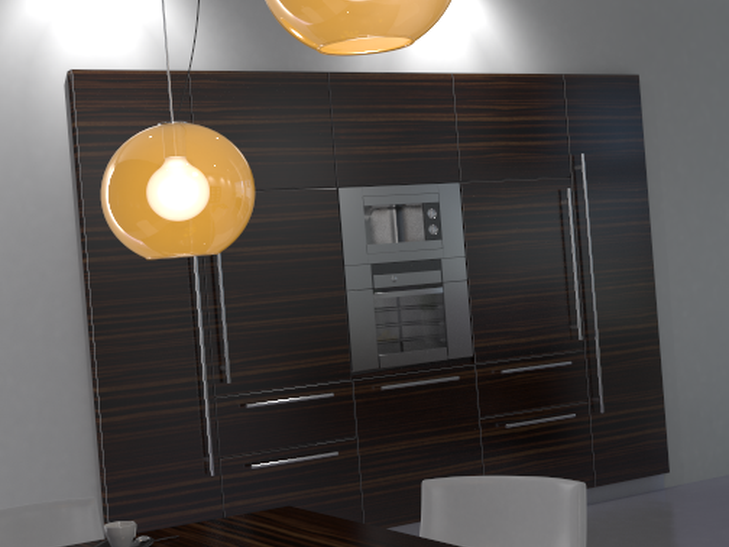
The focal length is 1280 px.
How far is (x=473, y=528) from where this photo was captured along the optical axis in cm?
392

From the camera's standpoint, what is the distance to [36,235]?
5821 mm

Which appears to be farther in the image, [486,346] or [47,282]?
[486,346]

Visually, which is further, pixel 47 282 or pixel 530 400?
pixel 530 400

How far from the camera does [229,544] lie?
3.28 meters

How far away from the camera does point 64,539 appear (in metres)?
4.01

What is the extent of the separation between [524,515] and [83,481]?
2.72m

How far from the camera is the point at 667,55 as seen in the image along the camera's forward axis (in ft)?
26.5

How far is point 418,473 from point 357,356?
734mm

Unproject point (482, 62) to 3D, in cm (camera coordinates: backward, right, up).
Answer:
(-729, 66, 118)

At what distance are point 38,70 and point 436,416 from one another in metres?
2.77

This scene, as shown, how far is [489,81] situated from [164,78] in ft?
6.52

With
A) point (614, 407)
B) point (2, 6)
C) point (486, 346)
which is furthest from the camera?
point (614, 407)

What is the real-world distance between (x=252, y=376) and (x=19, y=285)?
1255 mm

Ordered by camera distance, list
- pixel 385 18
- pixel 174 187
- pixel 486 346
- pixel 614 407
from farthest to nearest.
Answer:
pixel 614 407, pixel 486 346, pixel 174 187, pixel 385 18

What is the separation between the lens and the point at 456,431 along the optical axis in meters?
7.01

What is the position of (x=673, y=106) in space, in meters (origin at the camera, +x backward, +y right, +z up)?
(-8.09, 1.90, 1.03)

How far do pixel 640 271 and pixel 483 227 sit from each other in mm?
1190

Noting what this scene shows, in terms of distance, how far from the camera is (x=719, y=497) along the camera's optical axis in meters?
7.53

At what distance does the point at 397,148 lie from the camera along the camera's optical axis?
22.5 feet

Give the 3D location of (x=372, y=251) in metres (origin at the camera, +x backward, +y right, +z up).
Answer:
(-6.76, 0.04, 0.12)

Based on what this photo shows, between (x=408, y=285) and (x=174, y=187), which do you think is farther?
(x=408, y=285)

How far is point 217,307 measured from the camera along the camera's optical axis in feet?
20.5
